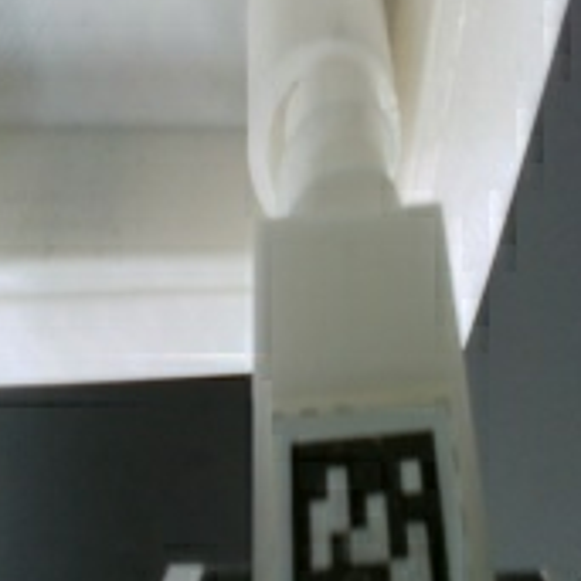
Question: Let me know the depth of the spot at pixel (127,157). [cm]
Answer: about 14.3 cm

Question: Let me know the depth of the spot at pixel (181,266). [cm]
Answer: about 13.3 cm

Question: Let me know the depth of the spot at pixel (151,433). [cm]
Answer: about 21.5 cm

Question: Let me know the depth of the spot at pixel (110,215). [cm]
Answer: about 13.6 cm

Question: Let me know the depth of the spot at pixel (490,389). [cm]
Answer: about 21.5 cm

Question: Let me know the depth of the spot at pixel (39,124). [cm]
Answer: about 14.5 cm

